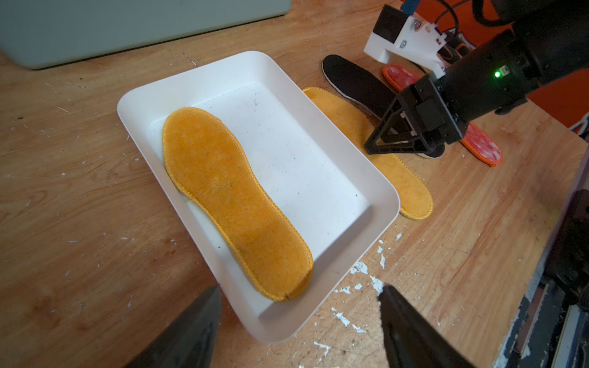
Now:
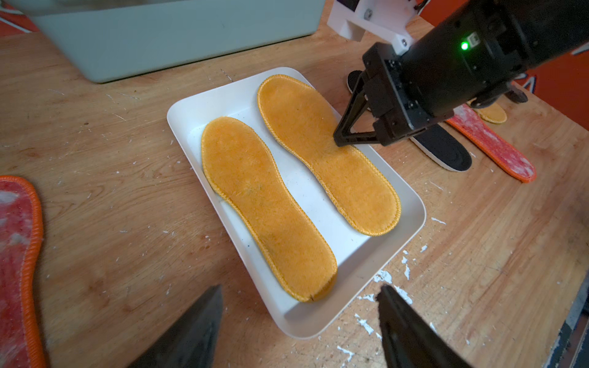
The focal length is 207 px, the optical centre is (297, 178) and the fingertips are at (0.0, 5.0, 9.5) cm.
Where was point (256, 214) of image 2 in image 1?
[226, 213]
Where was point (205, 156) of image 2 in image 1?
[167, 151]
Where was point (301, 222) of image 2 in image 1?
[274, 219]
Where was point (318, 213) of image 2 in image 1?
[293, 208]
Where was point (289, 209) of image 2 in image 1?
[262, 205]
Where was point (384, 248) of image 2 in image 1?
[361, 240]
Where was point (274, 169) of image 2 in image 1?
[244, 163]
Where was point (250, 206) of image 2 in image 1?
[219, 205]
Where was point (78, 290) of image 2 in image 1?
[19, 312]
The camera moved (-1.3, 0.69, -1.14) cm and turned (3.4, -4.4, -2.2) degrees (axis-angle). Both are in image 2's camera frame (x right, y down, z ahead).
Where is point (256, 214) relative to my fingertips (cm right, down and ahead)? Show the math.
In image 1: (226, 213)
Lens distortion: small
Without the rotation = (226, 213) rotated by (-3.4, 4.4, 2.2) degrees = (241, 222)
Disparity in x = 241 - 256 = -15 px
Pixels from centre = 241 - 297 = -56 px
Depth = (focal length * move right - pixels from centre * move ahead) / disparity = (207 * (-1.3) - (-56) * (-1.14)) / (-15) = (-269.1 - 63.84) / (-15) = -332.94 / (-15) = 22.2 cm
Right of the camera: about -4.4 cm
Down from the camera: about 3.6 cm
From the fingertips = (right, down, depth) - fingertips = (-4.4, 3.6, 22.2) - (0.0, 5.0, 9.5) = (-4.4, -1.4, 12.7) cm
Is that point where the fingertips would close? no
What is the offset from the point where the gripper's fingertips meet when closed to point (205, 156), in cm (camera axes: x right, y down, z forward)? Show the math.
In image 1: (167, 151)
Lens distortion: small
Without the rotation = (167, 151) rotated by (-3.4, 4.4, 2.2) degrees = (190, 160)
Disparity in x = 190 - 205 = -15 px
Pixels from centre = 190 - 297 = -107 px
Depth = (focal length * move right - pixels from centre * move ahead) / disparity = (207 * (-1.3) - (-107) * (-1.14)) / (-15) = (-269.1 - 121.98) / (-15) = -391.08 / (-15) = 26.1 cm
Right of the camera: about -11.6 cm
Down from the camera: about -2.6 cm
From the fingertips = (right, down, depth) - fingertips = (-11.6, -2.6, 26.1) - (0.0, 5.0, 9.5) = (-11.6, -7.6, 16.6) cm
Is that point where the fingertips would close? no
